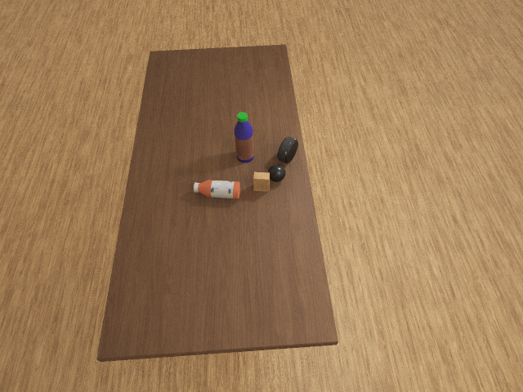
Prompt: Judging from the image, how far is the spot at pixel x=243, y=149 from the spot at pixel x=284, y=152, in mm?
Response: 133

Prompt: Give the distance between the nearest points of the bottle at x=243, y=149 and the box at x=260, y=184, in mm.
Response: 93

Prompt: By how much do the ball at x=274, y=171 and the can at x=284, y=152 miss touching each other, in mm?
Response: 23

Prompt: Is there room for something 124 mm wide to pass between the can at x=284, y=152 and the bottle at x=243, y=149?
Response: no

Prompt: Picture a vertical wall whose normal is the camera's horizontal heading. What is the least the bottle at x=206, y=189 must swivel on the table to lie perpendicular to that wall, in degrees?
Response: 84

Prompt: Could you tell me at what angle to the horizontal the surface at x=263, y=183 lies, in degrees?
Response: 89

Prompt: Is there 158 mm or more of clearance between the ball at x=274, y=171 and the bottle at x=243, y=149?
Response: no

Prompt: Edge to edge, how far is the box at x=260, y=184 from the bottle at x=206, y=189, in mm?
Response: 43

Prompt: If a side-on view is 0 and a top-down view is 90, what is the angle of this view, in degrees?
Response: 55

